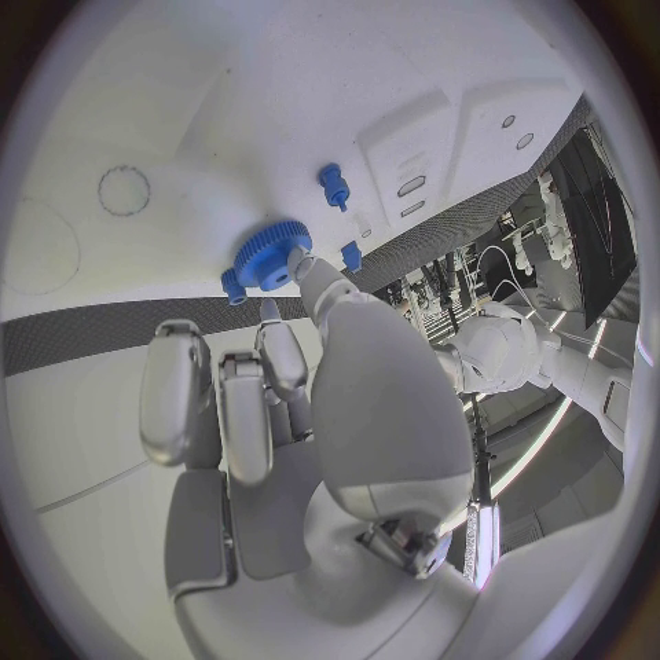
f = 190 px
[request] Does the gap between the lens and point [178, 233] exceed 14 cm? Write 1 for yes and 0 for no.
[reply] 0
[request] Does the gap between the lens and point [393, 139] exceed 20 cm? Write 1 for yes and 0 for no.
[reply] 0
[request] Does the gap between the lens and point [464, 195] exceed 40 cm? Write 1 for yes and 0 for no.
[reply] 0
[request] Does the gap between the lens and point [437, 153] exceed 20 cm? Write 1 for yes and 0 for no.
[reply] 0
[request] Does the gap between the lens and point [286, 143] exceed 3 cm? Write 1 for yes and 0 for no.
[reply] 1
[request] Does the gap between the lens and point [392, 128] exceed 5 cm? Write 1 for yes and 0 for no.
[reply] 1
